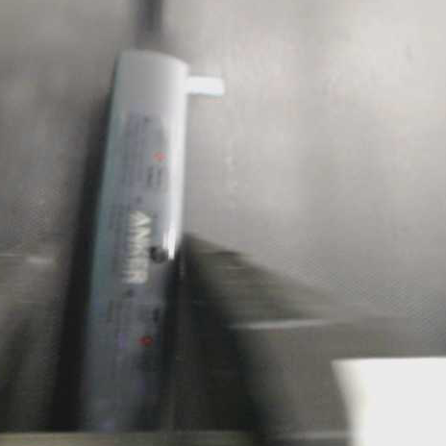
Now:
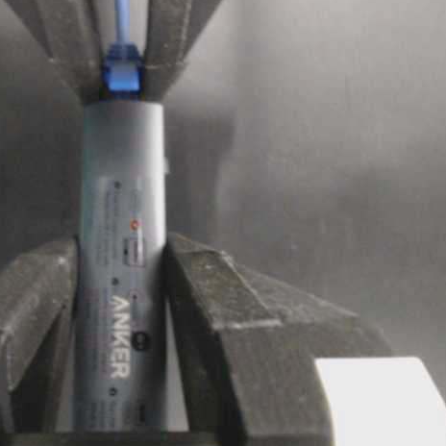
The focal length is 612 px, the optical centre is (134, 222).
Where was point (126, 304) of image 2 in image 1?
moved
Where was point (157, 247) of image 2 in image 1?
moved
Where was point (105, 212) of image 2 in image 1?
moved
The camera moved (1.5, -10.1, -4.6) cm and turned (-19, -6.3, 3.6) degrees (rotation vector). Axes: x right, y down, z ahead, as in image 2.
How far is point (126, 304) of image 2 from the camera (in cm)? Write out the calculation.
Same point in image 1: it moved, so can't triangulate
Estimated depth ≈ 14.0 cm
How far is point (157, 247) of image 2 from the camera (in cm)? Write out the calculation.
Same point in image 1: it moved, so can't triangulate
Estimated depth ≈ 14.6 cm
